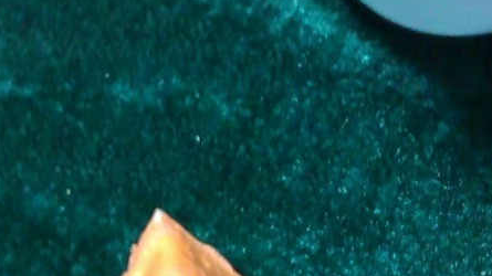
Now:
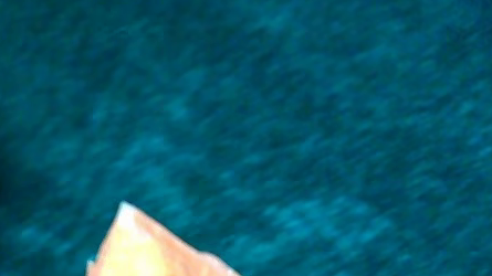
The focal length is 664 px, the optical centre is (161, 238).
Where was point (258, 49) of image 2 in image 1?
out of view
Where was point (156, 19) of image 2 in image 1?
out of view
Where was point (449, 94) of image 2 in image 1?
out of view
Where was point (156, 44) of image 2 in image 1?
out of view
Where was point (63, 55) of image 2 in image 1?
out of view
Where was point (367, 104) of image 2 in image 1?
out of view
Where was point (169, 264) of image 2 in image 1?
moved
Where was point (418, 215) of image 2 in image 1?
out of view
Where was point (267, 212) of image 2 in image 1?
out of view
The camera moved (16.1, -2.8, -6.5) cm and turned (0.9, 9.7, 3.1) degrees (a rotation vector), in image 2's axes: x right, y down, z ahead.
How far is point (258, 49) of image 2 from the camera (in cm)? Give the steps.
Same point in image 1: out of view, so can't triangulate
Depth by eye ≈ 26.3 cm
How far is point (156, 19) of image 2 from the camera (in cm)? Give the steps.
Same point in image 1: out of view, so can't triangulate
Depth by eye ≈ 25.4 cm
